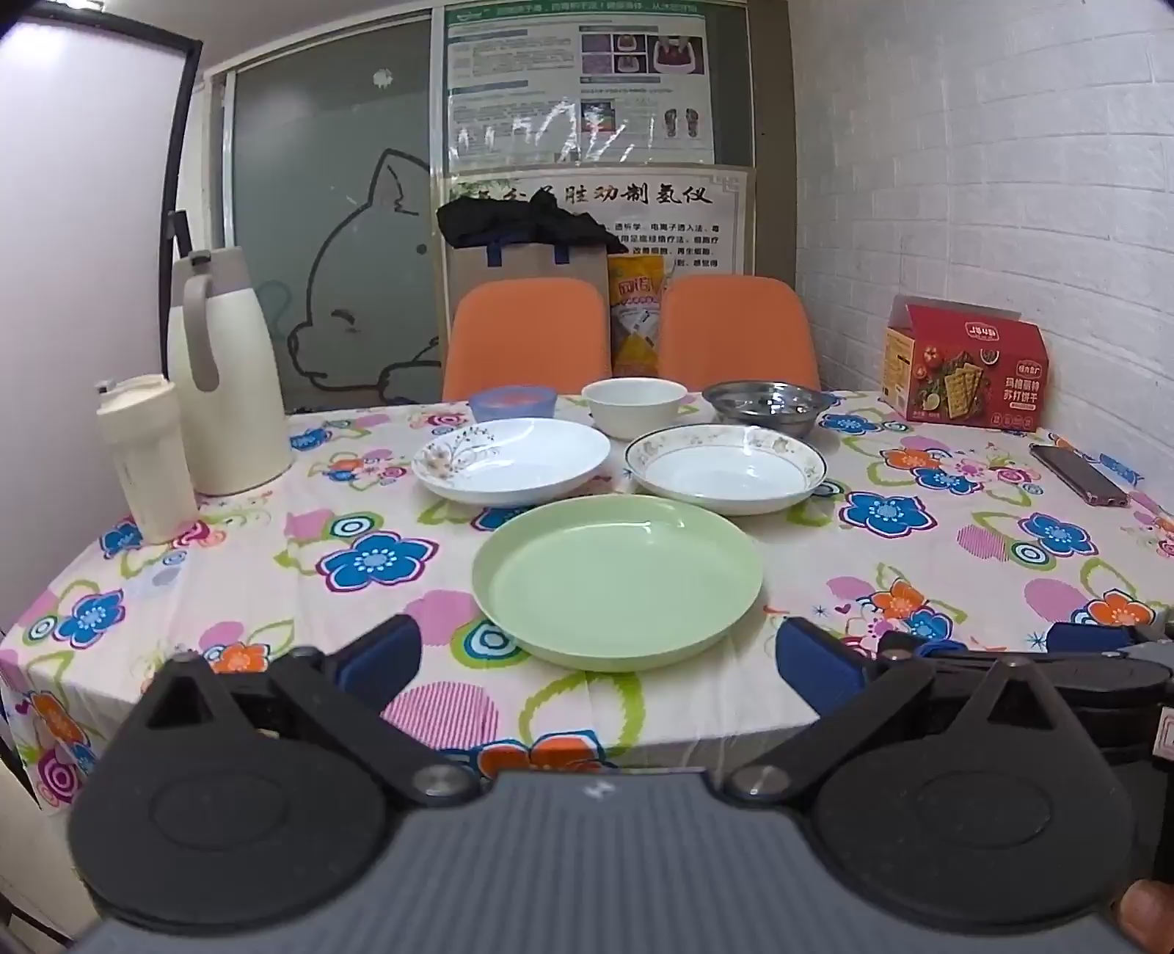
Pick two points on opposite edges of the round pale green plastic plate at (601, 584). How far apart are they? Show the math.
Physical size ≈ 18.1 cm
Opposite edges: (472, 583), (761, 583)
Size in the image = 761 − 472 = 289 px
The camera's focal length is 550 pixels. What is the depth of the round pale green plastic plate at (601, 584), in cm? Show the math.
Depth = focal length × physical size ÷ size in the image = 550 × 18.1 ÷ 289 = 34.4 cm
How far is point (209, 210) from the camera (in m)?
1.384
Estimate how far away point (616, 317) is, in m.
1.499
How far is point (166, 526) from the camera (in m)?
0.393
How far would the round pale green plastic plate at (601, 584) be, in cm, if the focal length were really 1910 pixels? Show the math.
Depth = focal length × physical size ÷ size in the image = 1910 × 18.1 ÷ 289 = 119.6 cm
